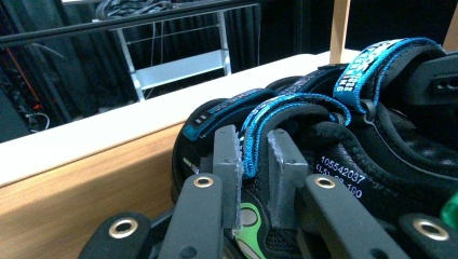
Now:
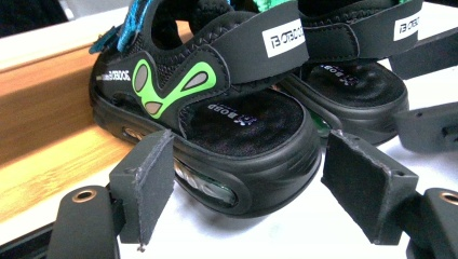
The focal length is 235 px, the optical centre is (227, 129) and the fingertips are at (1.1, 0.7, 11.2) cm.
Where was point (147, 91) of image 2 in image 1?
[249, 232]
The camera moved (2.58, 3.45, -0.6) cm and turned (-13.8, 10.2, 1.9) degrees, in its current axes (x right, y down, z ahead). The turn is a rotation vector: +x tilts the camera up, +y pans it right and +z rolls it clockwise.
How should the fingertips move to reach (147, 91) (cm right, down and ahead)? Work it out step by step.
Match in image 1: (249, 232)
Lens distortion: small
Without the rotation = (249, 232) rotated by (13.8, -10.2, -1.9) degrees = (209, 170)
Disparity in y = 170 - 91 = 79 px
Pixels from centre = 170 - 129 = 41 px
Depth = (focal length × move down - pixels from centre × move ahead) / disparity = (235 × 3.45 - 41 × (-0.6)) / 79 = (810.75 - (-24.6)) / 79 = 835.35 / 79 = 10.6 cm
Right of the camera = (x - centre x) × depth / focal length = (147 - 227) × 10.6 / 235 = -3.6 cm
Down from the camera = (y - centre y) × depth / focal length = (91 - 129) × 10.6 / 235 = -1.7 cm
Offset = (right, down, depth) - fingertips = (-3.6, -1.7, 10.6) - (1.1, 0.7, 11.2) = (-4.7, -2.4, -0.6) cm
Would the fingertips close on that exact spot? no
